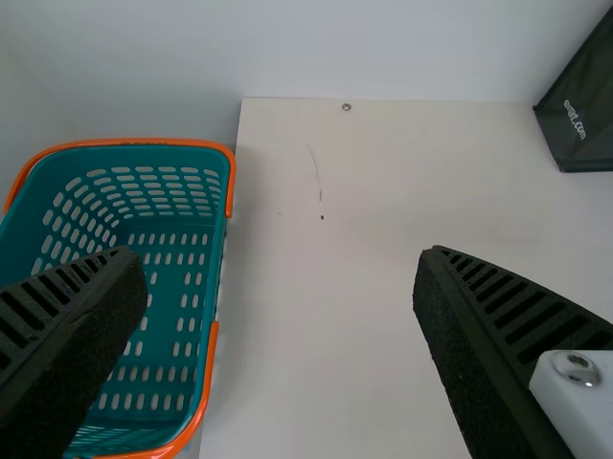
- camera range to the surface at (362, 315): 454 mm
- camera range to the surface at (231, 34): 522 mm
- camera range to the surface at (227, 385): 416 mm
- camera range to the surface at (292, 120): 598 mm
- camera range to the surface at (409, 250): 495 mm
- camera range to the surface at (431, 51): 540 mm
